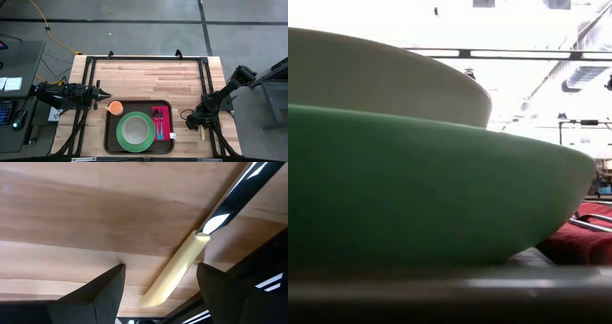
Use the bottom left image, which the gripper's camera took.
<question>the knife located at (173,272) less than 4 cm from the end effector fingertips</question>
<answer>yes</answer>
